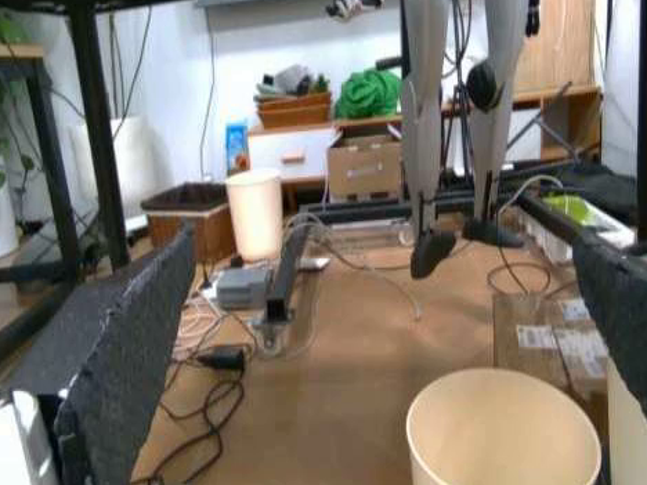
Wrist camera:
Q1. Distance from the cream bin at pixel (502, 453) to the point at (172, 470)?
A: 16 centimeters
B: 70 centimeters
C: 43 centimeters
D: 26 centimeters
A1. B

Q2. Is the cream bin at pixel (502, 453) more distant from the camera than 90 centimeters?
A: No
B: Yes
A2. A

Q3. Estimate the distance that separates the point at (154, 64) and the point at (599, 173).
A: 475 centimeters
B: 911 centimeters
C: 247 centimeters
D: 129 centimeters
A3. C

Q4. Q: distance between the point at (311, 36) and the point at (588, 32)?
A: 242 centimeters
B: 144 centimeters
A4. B

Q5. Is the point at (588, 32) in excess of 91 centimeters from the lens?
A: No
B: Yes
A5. B

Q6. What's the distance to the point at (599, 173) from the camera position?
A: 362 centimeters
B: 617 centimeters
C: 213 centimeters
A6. C

